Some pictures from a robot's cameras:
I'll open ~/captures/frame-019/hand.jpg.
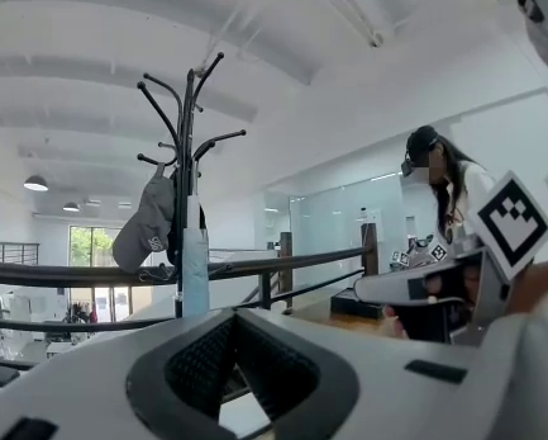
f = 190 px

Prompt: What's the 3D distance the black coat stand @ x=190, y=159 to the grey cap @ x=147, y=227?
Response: about 24 cm

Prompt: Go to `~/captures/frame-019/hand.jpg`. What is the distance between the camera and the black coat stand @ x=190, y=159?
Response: about 50 cm

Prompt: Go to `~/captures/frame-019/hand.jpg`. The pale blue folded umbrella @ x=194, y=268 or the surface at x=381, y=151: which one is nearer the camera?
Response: the pale blue folded umbrella @ x=194, y=268

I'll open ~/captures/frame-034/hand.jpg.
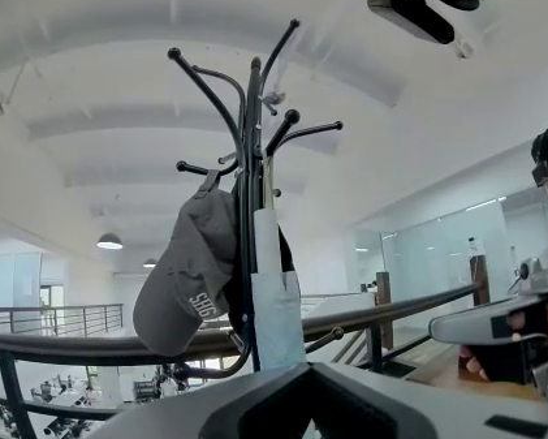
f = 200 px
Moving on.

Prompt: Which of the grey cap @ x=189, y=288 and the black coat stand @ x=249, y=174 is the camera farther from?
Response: the black coat stand

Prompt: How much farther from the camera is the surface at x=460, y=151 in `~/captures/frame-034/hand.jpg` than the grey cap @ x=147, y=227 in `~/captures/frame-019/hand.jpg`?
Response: 112 cm

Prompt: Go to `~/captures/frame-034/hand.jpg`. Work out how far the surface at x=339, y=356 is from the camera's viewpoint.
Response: about 200 cm

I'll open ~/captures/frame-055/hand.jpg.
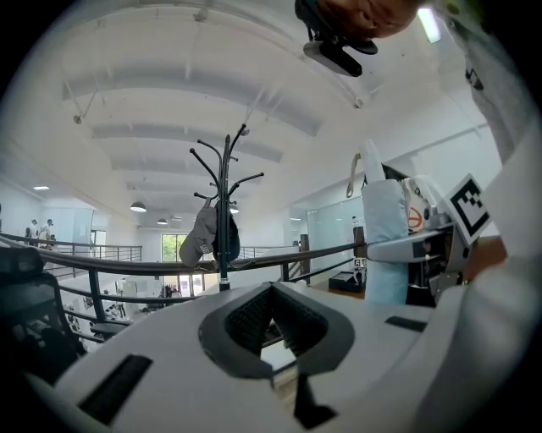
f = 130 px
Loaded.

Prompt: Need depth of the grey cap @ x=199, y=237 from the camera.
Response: about 46 cm

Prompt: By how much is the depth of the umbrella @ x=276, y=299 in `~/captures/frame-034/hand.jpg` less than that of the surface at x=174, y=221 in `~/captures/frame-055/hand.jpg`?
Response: 513 cm

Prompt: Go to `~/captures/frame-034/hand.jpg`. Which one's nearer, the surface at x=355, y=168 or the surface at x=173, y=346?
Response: the surface at x=173, y=346

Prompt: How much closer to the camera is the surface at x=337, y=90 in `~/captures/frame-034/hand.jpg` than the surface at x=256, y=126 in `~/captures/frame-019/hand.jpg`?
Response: 123 cm

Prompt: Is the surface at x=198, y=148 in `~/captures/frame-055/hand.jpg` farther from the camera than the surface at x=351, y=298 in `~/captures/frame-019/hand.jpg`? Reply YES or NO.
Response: YES

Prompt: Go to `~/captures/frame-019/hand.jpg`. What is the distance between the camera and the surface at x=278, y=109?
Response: about 320 cm

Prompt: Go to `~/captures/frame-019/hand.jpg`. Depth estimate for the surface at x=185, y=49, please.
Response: about 195 cm

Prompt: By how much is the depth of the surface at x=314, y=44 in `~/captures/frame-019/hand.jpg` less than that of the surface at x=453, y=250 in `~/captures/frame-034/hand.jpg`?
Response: 53 cm

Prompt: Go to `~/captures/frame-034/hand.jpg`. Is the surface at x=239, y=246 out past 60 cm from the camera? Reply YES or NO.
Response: NO

